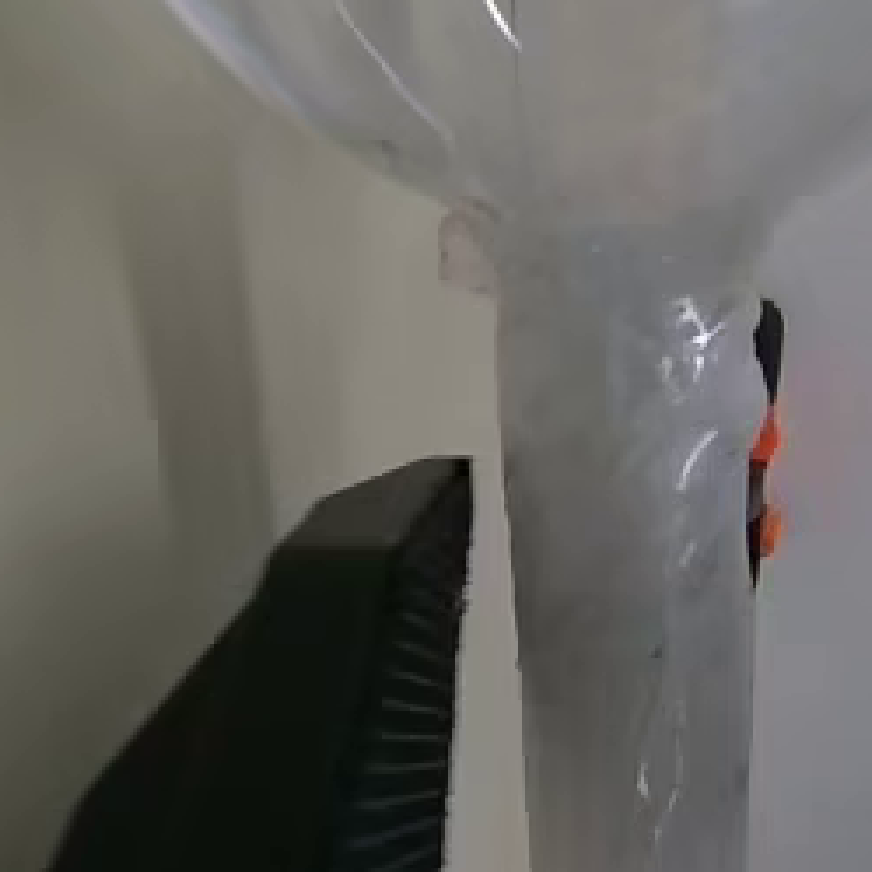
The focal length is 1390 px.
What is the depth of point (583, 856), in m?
0.103
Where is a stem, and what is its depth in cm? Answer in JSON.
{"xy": [625, 337], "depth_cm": 9.0}
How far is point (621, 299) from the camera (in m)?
0.089
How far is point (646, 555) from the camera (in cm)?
9.2
